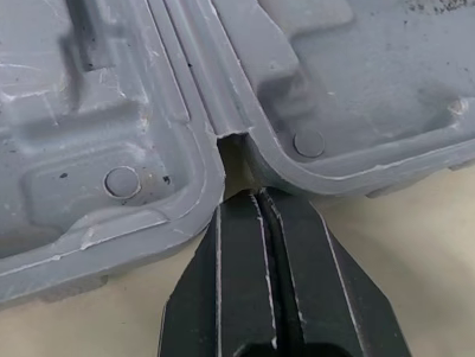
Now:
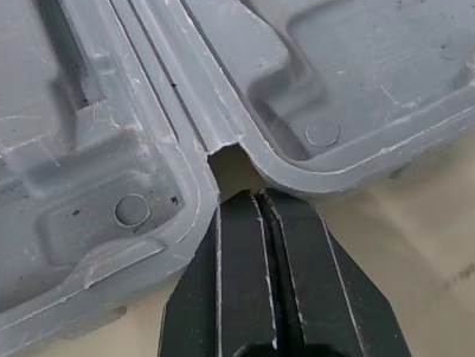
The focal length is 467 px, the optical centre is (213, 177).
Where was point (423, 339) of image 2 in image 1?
out of view
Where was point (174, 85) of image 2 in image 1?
moved
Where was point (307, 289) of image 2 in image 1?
on the gripper
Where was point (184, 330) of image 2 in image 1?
on the gripper
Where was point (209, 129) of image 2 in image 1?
moved
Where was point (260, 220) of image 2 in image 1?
on the gripper
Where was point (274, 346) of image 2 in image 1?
on the gripper
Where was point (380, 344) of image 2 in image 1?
on the gripper
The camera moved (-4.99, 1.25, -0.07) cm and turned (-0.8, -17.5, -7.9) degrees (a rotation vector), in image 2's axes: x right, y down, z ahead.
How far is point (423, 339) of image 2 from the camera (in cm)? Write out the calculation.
In image 1: out of view, so can't triangulate
Depth by eye: about 9.8 cm
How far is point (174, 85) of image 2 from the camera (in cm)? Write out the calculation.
In image 1: it moved, so can't triangulate
Depth by eye: about 10.3 cm
